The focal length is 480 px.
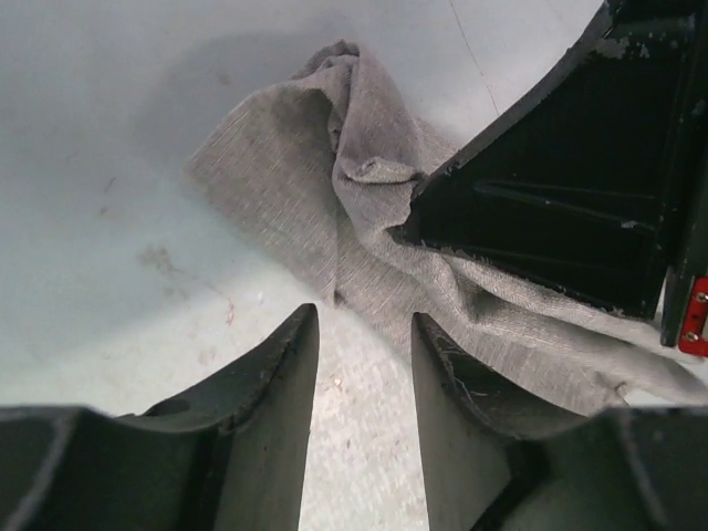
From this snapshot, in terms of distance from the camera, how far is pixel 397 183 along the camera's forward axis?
0.152 m

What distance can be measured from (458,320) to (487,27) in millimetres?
139

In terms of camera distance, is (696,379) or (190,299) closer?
(190,299)

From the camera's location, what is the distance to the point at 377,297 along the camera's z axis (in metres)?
0.202

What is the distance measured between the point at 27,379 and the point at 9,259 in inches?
1.61

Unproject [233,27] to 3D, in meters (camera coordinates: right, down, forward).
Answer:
(-0.044, -0.088, 0.177)

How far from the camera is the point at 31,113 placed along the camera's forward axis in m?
0.154

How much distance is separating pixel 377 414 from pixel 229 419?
162 millimetres

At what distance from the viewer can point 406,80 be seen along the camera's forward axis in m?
0.209

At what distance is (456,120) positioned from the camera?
0.221m

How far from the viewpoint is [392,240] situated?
163mm

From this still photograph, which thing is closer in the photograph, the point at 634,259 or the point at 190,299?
the point at 634,259

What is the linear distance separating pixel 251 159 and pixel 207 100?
0.031 m

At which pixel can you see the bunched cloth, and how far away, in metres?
(339, 177), 0.157 metres

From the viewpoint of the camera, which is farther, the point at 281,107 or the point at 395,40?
the point at 395,40

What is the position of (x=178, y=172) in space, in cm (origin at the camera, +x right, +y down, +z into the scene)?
(-6.4, -3.4, 17.4)

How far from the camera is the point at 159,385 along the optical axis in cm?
17.8

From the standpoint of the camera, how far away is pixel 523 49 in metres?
0.233
